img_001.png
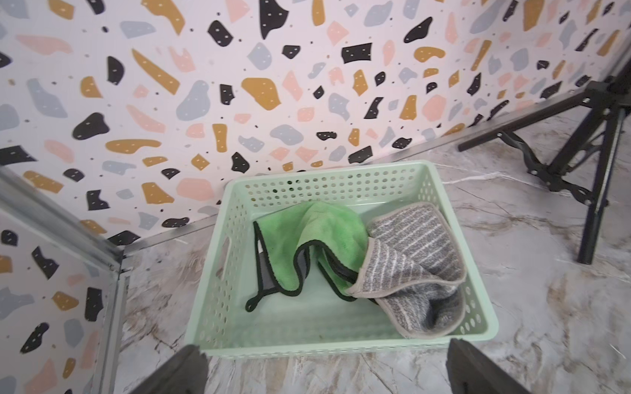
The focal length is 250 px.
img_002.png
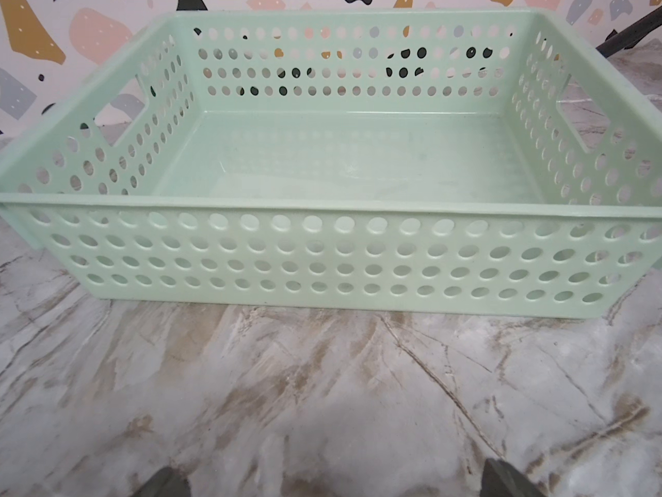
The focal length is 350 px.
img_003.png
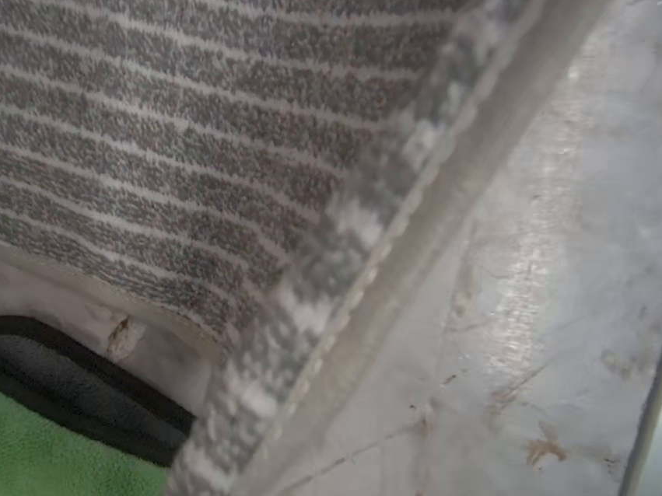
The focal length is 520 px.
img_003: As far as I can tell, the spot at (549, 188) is 7.4 in from the camera.
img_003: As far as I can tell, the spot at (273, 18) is 6.9 in from the camera.
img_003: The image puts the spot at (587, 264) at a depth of 7.6 in.
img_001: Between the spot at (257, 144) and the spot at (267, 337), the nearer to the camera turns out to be the spot at (267, 337).
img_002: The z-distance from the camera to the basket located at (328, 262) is 6.9 in.
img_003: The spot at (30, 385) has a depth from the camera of 7.1 in.
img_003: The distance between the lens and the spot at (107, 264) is 7.3 in.
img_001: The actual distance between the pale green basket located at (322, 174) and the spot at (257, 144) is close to 4.8 in.
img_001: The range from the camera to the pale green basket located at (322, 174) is 16.0 in.
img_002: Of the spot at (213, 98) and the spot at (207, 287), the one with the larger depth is the spot at (213, 98).
